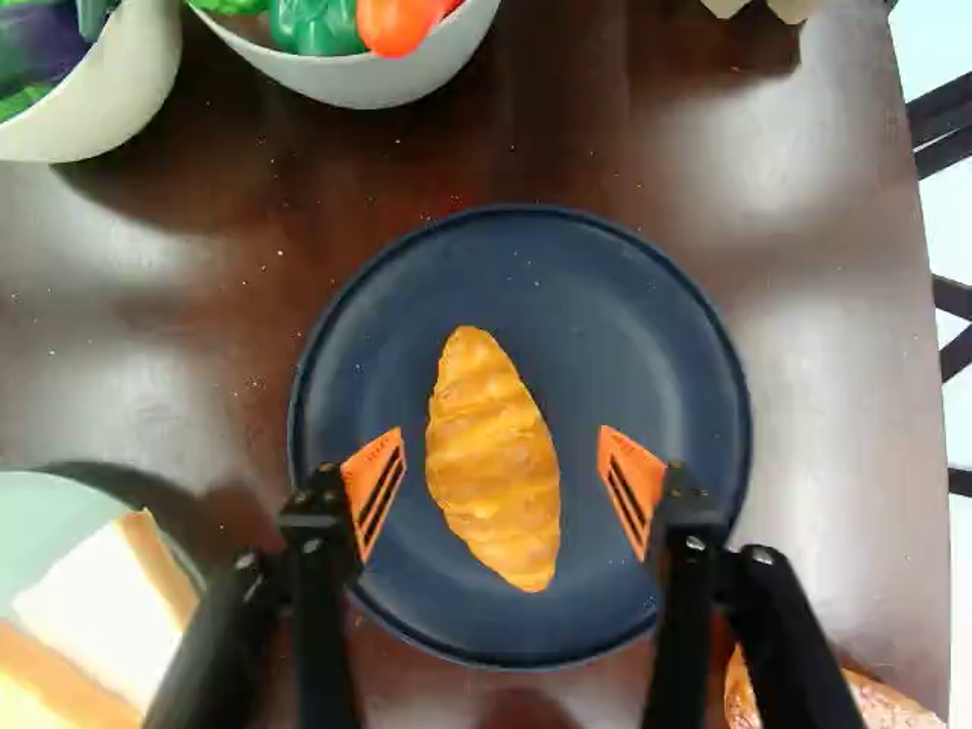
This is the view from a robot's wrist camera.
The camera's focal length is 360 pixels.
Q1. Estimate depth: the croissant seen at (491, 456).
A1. About 17 centimeters from the camera.

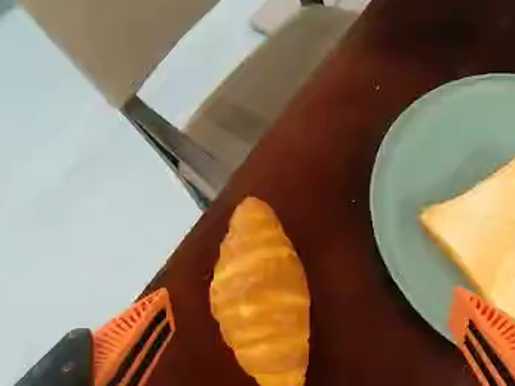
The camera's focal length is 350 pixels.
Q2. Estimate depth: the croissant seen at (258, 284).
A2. About 23 centimeters from the camera.

